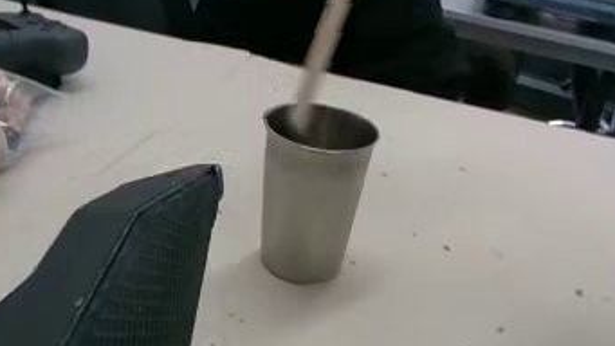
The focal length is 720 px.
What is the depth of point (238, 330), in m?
0.332
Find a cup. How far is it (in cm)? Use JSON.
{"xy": [314, 170], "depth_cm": 35.4}
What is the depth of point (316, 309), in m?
0.355
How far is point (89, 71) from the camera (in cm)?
60.3
